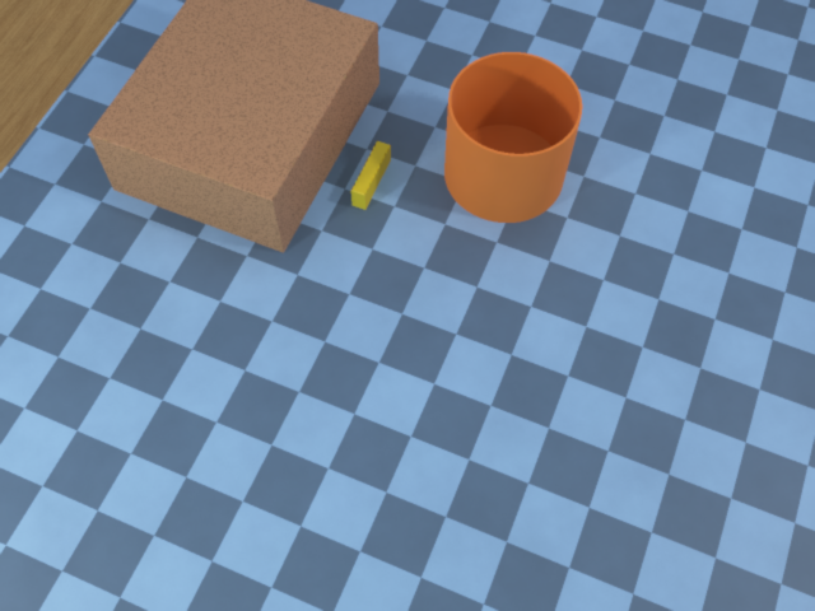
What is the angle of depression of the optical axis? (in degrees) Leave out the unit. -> 62
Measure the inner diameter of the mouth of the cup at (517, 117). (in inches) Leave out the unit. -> 4
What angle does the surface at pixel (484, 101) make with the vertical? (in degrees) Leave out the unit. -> 0
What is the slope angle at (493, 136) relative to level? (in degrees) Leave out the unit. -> 0
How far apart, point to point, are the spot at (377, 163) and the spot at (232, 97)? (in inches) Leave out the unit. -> 5
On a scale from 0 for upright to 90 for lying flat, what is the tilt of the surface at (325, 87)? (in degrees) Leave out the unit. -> 90
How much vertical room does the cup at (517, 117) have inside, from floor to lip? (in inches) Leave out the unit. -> 3
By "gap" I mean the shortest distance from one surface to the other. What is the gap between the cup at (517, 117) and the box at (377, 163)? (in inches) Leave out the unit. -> 2
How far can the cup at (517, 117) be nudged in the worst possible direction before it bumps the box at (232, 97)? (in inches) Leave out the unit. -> 3
